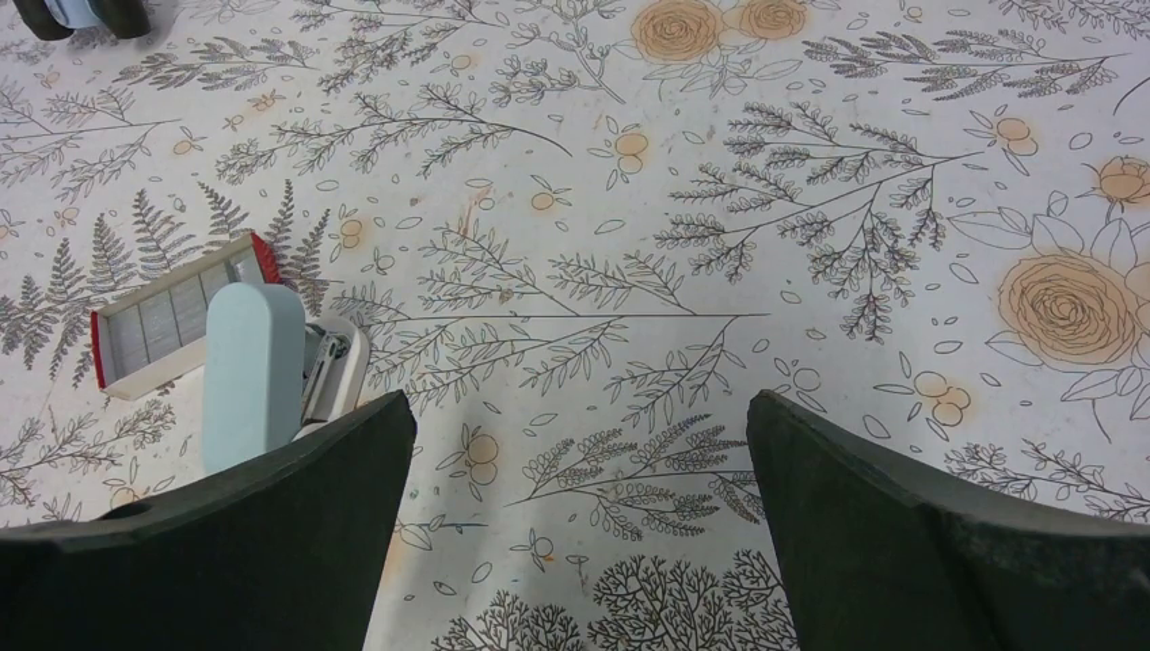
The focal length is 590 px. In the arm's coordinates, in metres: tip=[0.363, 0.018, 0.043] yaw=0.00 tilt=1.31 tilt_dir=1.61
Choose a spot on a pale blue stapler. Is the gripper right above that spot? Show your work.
Pale blue stapler: at (252, 372)
Where the gripper would land: (597, 443)
Error right in the image: about -0.093 m
Error up in the image: about 0.012 m
Image right, in the arm's axes = (cos(yaw), sin(yaw)) = (cos(0.00), sin(0.00)) = (1.000, 0.000)
Image up, in the arm's axes = (-sin(yaw), cos(yaw)) = (0.000, 1.000)
Move = error right * image right + error up * image up = -0.093 * (1.000, 0.000) + 0.012 * (0.000, 1.000) = (-0.093, 0.012) m
Goal = tip + move = (0.363, 0.018) + (-0.093, 0.012) = (0.270, 0.030) m
Length of the move = sqrt((-0.093)^2 + 0.012^2) = 0.094 m
Lined up (within 0.02 m)? 0.094 >= 0.02, so no
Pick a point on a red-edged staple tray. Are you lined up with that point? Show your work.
Red-edged staple tray: at (171, 315)
Where the gripper would land: (597, 443)
Error right in the image: about -0.162 m
Error up in the image: about 0.052 m
Image right, in the arm's axes = (cos(yaw), sin(yaw)) = (cos(0.00), sin(0.00)) = (1.000, 0.000)
Image up, in the arm's axes = (-sin(yaw), cos(yaw)) = (0.000, 1.000)
Move = error right * image right + error up * image up = -0.162 * (1.000, 0.000) + 0.052 * (0.000, 1.000) = (-0.162, 0.052) m
Goal = tip + move = (0.363, 0.018) + (-0.162, 0.052) = (0.201, 0.070) m
Length of the move = sqrt((-0.162)^2 + 0.052^2) = 0.170 m
Lined up (within 0.02 m)? 0.170 >= 0.02, so no
